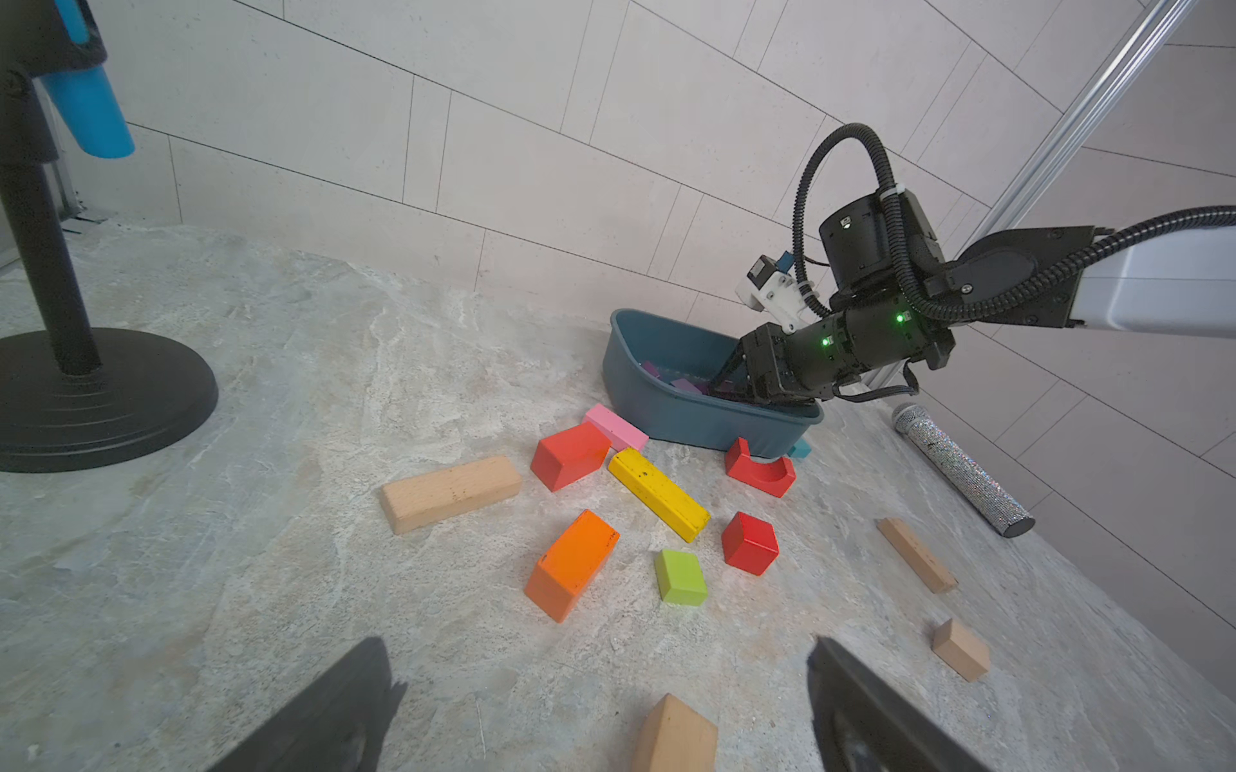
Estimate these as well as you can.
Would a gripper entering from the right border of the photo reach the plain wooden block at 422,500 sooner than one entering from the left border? no
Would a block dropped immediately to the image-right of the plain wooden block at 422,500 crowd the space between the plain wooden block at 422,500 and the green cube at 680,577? yes
